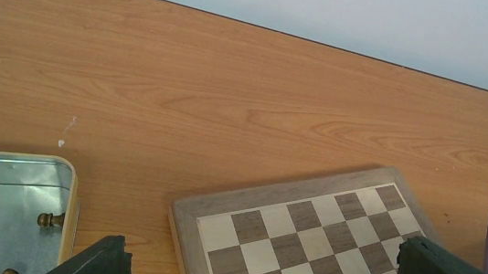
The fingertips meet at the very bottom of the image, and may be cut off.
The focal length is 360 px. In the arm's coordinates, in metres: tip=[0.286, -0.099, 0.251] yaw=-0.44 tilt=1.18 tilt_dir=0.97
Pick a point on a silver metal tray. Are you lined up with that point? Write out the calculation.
Silver metal tray: pixel (16, 187)
Spot straight below the gripper: below the picture
Error right in the picture ~ -0.143 m
Error up in the picture ~ 0.127 m
Picture right, in the arm's axes = (cos(yaw), sin(yaw)) = (cos(-0.44), sin(-0.44)) = (0.905, -0.426)
Picture up, in the arm's axes = (-sin(yaw), cos(yaw)) = (0.426, 0.905)
Move = error right * picture right + error up * picture up = -0.143 * (0.905, -0.426) + 0.127 * (0.426, 0.905) = (-0.075, 0.176) m
New position = tip + move = (0.286, -0.099) + (-0.075, 0.176) = (0.211, 0.077) m
Distance to move = sqrt((-0.075)**2 + 0.176**2) = 0.191 m
Lined up (within 0.02 m)? 0.191 >= 0.02, so no
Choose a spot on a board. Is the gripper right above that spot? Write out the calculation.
Board: pixel (288, 263)
Spot straight below the gripper: below the picture
Error right in the picture ~ 0.101 m
Error up in the picture ~ 0.088 m
Picture right, in the arm's axes = (cos(yaw), sin(yaw)) = (cos(-0.44), sin(-0.44)) = (0.905, -0.426)
Picture up, in the arm's axes = (-sin(yaw), cos(yaw)) = (0.426, 0.905)
Move = error right * picture right + error up * picture up = 0.101 * (0.905, -0.426) + 0.088 * (0.426, 0.905) = (0.129, 0.037) m
New position = tip + move = (0.286, -0.099) + (0.129, 0.037) = (0.415, -0.062) m
Distance to move = sqrt(0.129**2 + 0.037**2) = 0.134 m
Lined up (within 0.02 m)? 0.134 >= 0.02, so no
